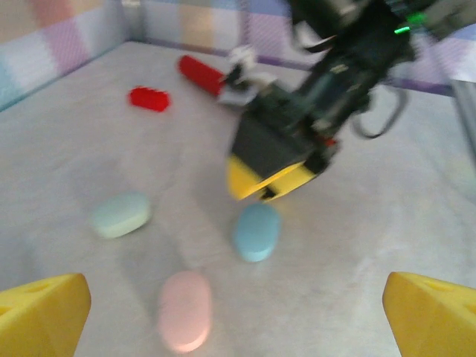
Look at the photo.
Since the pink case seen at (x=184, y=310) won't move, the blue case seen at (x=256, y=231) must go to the left in the image to meet it.
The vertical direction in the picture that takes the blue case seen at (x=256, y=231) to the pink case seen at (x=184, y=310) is down.
